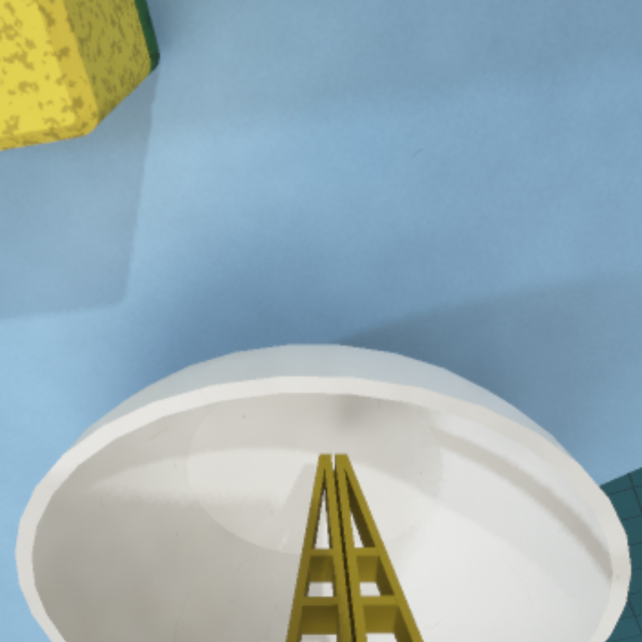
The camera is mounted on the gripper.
<question>What is the distance between the camera and point column 31, row 415? Give it in cm. Use a full sentence.</question>
<answer>The camera is separated from point column 31, row 415 by 14.2cm.</answer>
<question>Nearer to camera: point column 495, row 284, or the bowl seen at column 226, row 521? Use a full sentence.</question>
<answer>Between point column 495, row 284 and the bowl seen at column 226, row 521, the one more in the foreground is point column 495, row 284.</answer>
<question>If I'm looking through this camera, how far away is point column 324, row 411? Give it in cm. Use a full sentence.</question>
<answer>From the lens, point column 324, row 411 is about 13.7cm away.</answer>
